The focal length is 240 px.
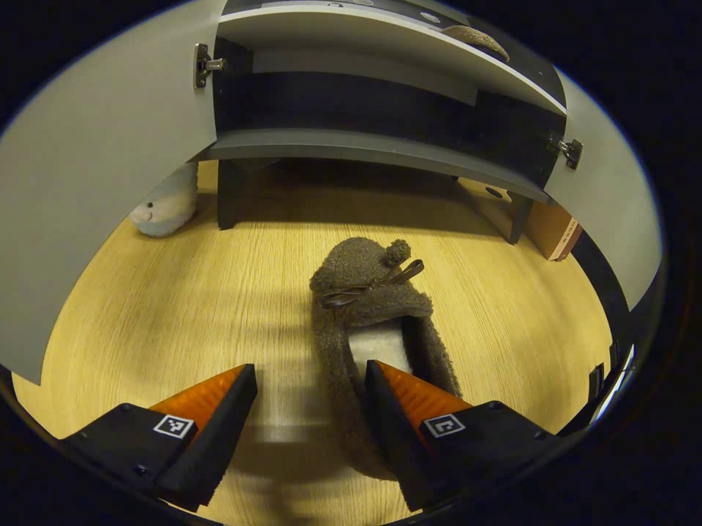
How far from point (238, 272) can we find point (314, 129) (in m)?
0.230

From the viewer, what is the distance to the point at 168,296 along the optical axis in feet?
0.639

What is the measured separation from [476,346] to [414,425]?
0.594 feet

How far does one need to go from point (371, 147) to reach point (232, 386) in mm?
275

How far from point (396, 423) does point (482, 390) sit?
0.549 ft

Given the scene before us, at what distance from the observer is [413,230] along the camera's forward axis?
0.337m

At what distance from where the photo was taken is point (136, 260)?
214 millimetres

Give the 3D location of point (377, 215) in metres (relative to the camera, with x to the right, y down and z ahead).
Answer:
(0.042, -0.083, 0.350)

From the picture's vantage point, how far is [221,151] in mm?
197

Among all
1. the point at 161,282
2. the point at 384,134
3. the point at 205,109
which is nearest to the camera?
the point at 205,109

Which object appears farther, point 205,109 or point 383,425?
point 205,109

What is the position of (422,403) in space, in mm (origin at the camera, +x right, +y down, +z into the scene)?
(39, 78, 93)

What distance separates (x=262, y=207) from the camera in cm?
32.6

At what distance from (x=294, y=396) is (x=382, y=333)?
0.322 feet

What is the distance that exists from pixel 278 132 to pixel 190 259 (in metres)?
0.213

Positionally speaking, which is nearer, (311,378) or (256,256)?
(311,378)

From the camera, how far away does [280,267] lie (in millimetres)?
253

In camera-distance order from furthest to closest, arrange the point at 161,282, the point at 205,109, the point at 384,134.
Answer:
1. the point at 384,134
2. the point at 161,282
3. the point at 205,109

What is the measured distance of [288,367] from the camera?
0.576 ft

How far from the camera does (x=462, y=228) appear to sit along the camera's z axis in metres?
0.365

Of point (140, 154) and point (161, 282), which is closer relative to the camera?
point (140, 154)

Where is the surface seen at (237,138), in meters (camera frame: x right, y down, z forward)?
(-0.128, -0.172, 0.218)

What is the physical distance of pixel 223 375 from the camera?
4.40 inches
